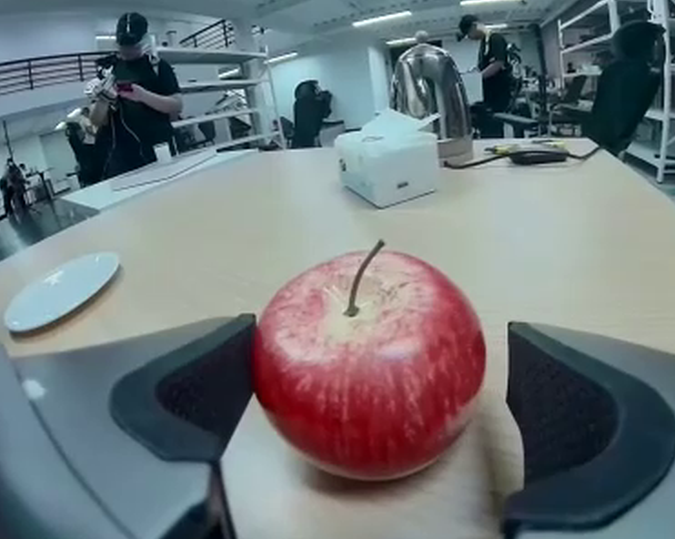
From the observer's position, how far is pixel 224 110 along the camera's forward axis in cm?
332.4

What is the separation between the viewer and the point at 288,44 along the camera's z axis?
4372 millimetres

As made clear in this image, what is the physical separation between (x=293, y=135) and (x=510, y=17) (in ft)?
16.85

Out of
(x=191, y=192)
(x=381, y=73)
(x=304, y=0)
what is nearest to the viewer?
(x=191, y=192)

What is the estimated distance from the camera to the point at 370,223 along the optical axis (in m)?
0.29

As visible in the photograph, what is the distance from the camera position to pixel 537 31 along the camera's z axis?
120.32 inches

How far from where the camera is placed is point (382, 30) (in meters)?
3.91

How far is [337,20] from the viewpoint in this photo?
387.0 centimetres

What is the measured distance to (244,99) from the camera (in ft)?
12.92

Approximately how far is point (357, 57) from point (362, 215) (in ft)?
18.27

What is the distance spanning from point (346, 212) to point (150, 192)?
2.169ft

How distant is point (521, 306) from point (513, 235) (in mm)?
88

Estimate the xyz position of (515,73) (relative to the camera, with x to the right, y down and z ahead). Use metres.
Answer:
(1.544, -1.628, 1.656)

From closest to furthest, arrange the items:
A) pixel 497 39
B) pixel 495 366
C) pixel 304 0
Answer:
1. pixel 495 366
2. pixel 497 39
3. pixel 304 0

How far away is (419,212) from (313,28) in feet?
19.53

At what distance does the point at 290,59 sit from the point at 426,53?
6.00m

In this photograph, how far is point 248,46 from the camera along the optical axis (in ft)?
11.72

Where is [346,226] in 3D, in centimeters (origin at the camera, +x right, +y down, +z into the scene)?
(0.9, -4.5, 29.1)

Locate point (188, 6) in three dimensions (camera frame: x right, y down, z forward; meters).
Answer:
(-2.286, -3.393, 2.509)

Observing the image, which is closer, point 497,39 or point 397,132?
point 397,132

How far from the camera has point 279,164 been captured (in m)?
0.65

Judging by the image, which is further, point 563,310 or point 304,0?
point 304,0

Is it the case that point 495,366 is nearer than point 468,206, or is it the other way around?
point 495,366
